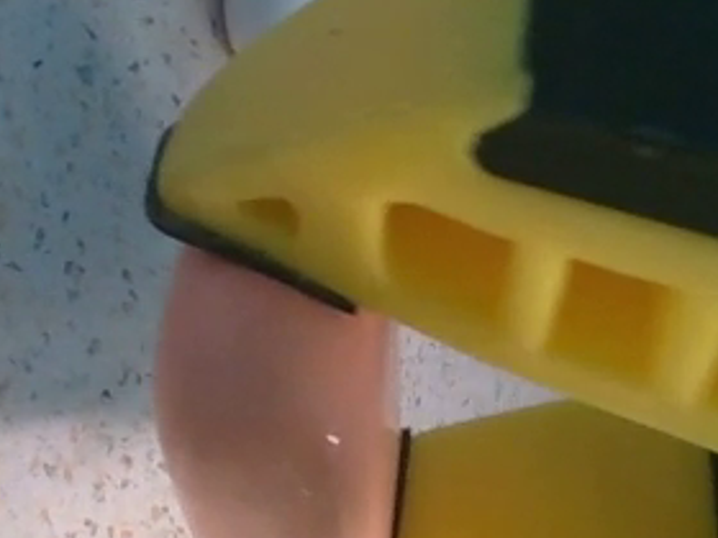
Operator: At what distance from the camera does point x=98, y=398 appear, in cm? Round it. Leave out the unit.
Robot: 15
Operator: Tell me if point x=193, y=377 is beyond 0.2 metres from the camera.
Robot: No
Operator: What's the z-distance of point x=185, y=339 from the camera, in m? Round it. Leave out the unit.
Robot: 0.09
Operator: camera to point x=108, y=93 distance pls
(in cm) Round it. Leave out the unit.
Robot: 16
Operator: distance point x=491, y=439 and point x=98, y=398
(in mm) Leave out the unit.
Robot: 60
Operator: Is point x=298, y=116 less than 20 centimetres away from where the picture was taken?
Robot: Yes
